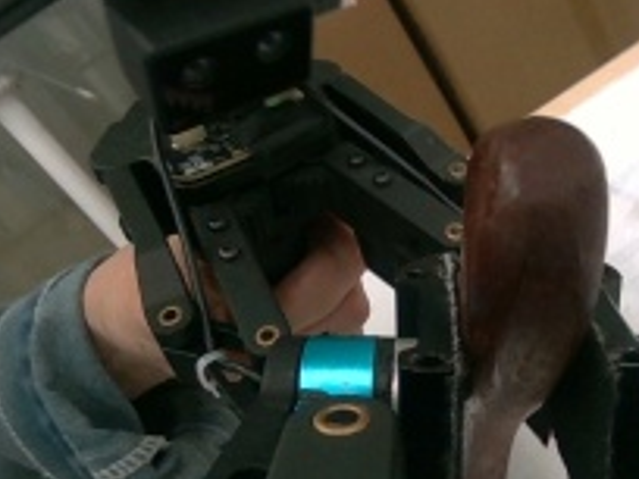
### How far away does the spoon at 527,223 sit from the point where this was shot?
76 mm

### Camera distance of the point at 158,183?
184 mm

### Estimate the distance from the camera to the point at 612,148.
405 mm

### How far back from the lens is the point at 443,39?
1757 mm

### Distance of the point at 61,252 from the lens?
2727 mm

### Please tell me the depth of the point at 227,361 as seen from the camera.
145 mm

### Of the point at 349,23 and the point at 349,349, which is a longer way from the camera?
The point at 349,23

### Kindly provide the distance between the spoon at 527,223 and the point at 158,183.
126 mm

